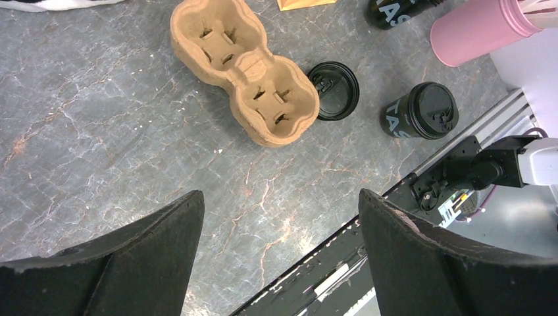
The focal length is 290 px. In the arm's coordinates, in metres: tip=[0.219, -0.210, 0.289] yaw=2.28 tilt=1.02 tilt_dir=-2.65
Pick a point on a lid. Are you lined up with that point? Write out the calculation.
Lid: at (331, 77)
Where the gripper would land, going straight down: (218, 191)
Offset right in the image ≈ 0.171 m
Offset up in the image ≈ 0.180 m
Image right, in the arm's axes = (cos(yaw), sin(yaw)) = (cos(2.28), sin(2.28)) = (-0.651, 0.759)
Image up, in the arm's axes = (-sin(yaw), cos(yaw)) = (-0.759, -0.651)
Move = offset right × image right + offset up × image up = 0.171 × (-0.651, 0.759) + 0.180 × (-0.759, -0.651) = (-0.248, 0.013) m
Goal = tip + move = (0.219, -0.210) + (-0.248, 0.013) = (-0.029, -0.197) m
Length of the move = √((-0.248)² + 0.013²) = 0.248 m
Lined up (within 0.02 m)? 0.248 ≥ 0.02, so no
